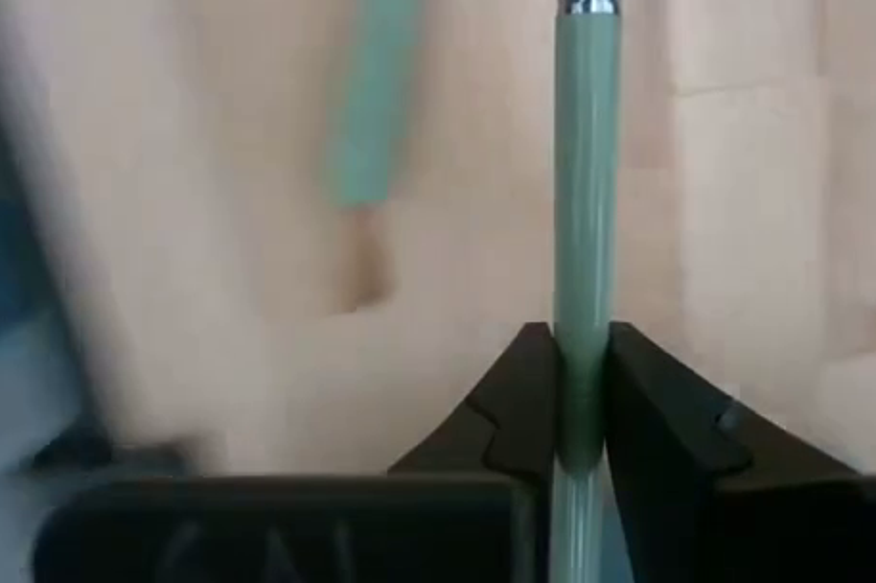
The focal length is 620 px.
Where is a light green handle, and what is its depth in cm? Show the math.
Pixel: (589, 33)
Opposite edges: (579, 472), (588, 16)
Apparent size = sqrt((588 - 579)^2 + (472 - 16)^2) = 456 px
Physical size: about 6.3 cm
Distance = focal length * physical size / apparent size = 620 * 6.3 / 456 = 8.6 cm
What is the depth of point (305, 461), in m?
0.193
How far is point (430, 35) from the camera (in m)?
0.162
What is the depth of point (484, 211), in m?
0.176
